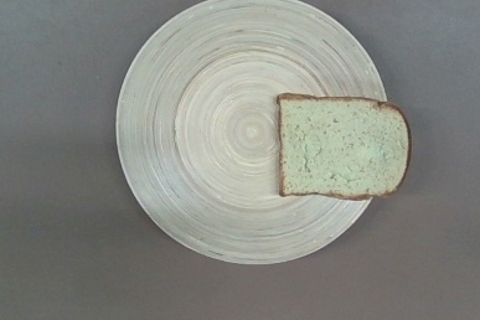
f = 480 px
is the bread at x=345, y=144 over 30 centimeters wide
No.
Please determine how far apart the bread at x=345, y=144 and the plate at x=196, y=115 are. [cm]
17.3 centimeters.
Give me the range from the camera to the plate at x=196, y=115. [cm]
55.3 centimeters.
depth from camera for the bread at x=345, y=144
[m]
0.515 meters.
